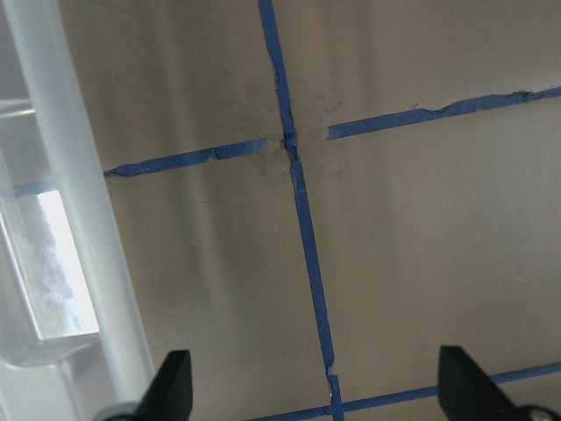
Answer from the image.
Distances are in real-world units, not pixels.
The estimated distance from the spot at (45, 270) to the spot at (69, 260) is 21 millimetres.
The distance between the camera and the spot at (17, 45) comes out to 281 millimetres.
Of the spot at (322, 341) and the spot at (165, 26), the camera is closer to the spot at (165, 26).
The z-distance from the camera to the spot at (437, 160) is 310 millimetres.
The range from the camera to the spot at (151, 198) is 310 millimetres.
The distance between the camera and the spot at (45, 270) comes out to 316 millimetres.
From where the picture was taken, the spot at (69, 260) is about 316 millimetres away.
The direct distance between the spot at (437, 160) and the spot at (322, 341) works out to 175 millimetres.
